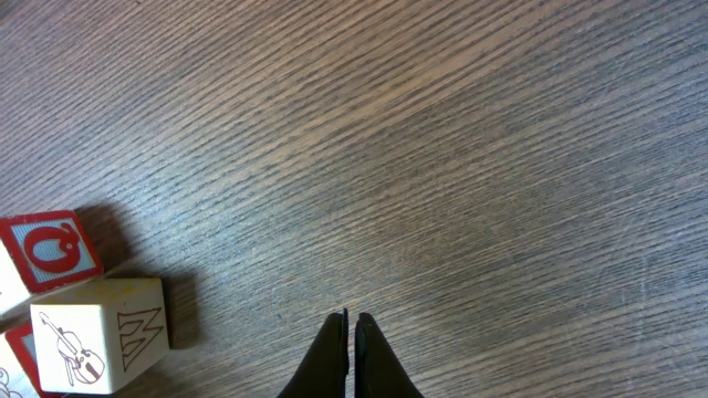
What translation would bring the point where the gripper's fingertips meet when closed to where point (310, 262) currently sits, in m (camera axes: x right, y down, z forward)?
(-0.014, -0.011, 0.035)

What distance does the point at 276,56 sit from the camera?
126 millimetres

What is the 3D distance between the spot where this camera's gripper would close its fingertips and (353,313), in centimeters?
3.5

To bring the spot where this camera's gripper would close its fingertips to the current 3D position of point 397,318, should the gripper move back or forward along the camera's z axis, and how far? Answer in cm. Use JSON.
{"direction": "forward", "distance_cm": 3.1}

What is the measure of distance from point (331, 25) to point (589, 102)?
0.281 ft

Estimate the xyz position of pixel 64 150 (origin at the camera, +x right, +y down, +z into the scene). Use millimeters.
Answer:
(-117, -19, 145)

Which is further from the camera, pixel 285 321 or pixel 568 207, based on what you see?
pixel 285 321

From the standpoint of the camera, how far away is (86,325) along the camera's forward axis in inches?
4.50

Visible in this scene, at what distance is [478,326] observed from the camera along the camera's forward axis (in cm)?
12.1

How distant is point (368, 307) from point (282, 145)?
65 millimetres

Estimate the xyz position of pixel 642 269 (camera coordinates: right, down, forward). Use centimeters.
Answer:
(9.1, 2.2, 11.0)

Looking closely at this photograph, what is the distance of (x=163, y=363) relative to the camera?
0.478 feet

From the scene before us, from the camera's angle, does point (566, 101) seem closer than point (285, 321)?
Yes

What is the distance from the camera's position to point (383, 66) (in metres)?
0.119

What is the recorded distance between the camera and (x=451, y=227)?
0.393 feet

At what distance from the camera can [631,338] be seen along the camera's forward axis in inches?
4.44

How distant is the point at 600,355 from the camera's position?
4.52 inches

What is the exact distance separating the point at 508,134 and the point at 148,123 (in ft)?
0.427

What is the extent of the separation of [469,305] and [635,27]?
99 mm

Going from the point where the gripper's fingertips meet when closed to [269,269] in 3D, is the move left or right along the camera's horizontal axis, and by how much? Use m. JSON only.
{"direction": "left", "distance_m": 0.030}

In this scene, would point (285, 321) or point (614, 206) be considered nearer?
point (614, 206)

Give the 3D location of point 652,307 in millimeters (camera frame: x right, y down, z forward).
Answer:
(94, 34, 111)

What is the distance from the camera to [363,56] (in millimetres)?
120

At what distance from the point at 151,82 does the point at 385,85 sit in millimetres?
89

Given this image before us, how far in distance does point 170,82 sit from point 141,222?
0.056 m
